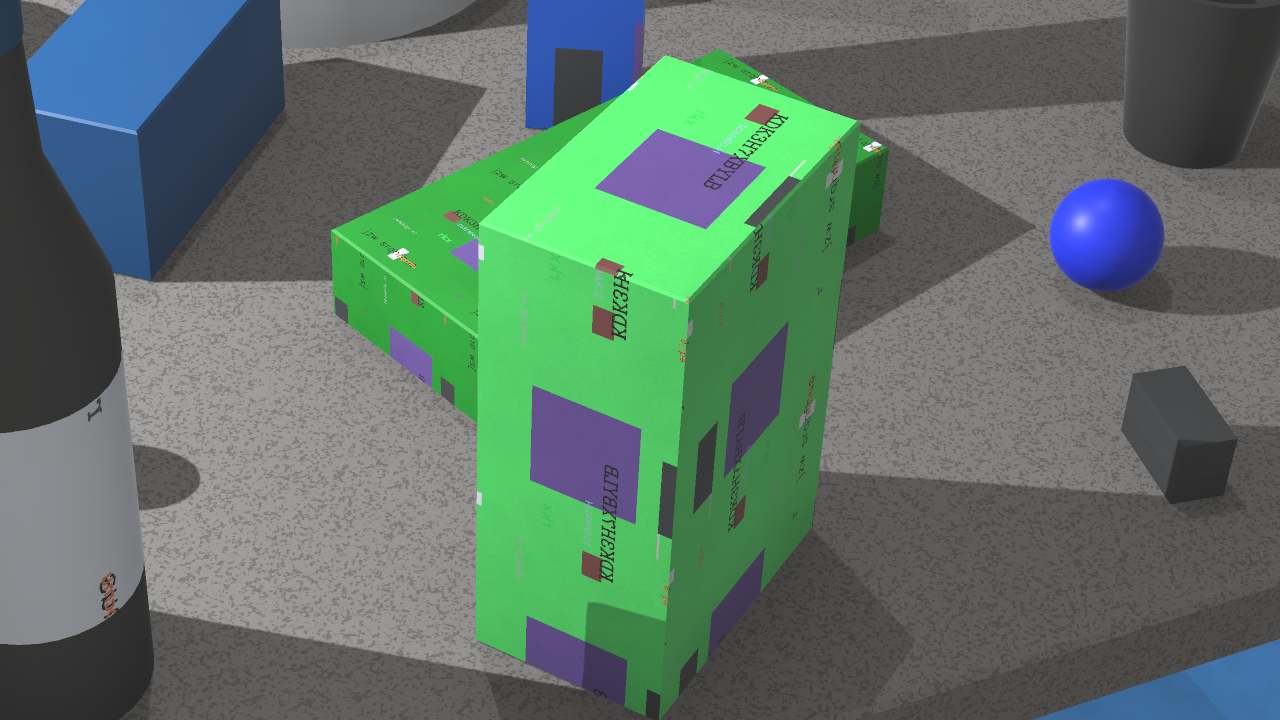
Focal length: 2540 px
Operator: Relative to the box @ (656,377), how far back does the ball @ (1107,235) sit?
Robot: Roughly 22.0 cm.
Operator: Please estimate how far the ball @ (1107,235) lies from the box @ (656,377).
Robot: Roughly 27.4 cm.
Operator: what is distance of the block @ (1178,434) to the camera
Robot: Roughly 80.3 cm.
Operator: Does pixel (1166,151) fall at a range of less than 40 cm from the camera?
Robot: No.
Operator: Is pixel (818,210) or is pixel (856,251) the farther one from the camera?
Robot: Pixel (856,251).
